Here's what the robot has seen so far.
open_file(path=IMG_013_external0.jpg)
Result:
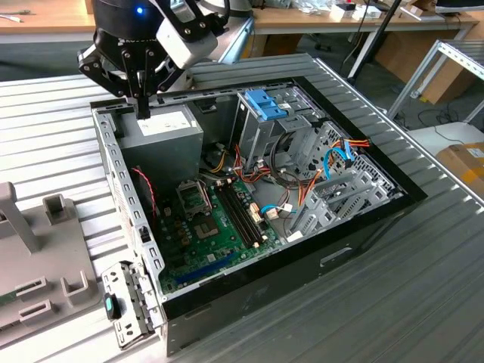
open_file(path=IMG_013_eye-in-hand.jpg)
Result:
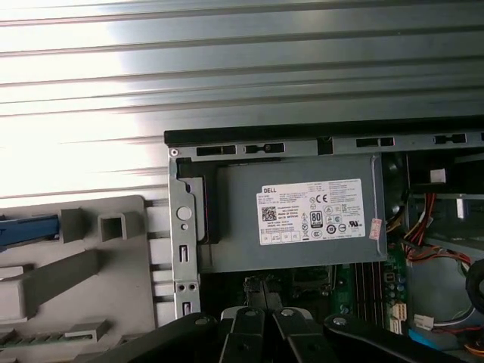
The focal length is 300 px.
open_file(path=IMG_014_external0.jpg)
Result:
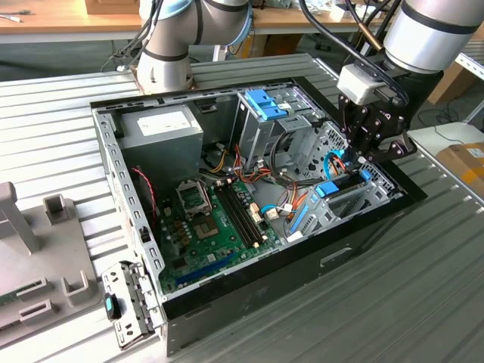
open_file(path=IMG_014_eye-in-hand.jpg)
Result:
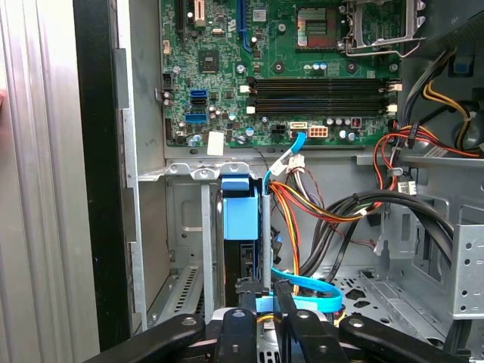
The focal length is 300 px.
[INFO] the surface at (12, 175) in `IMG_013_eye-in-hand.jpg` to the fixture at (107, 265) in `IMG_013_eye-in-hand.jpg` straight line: 16.2 cm.
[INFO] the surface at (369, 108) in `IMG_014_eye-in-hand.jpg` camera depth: 30.8 cm.
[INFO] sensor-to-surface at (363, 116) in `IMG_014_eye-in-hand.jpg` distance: 31.3 cm.
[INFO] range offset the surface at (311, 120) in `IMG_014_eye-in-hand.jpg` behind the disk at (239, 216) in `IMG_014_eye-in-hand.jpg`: 12.8 cm.
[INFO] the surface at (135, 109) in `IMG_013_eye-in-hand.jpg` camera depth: 37.1 cm.
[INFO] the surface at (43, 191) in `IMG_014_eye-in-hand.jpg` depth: 34.2 cm.
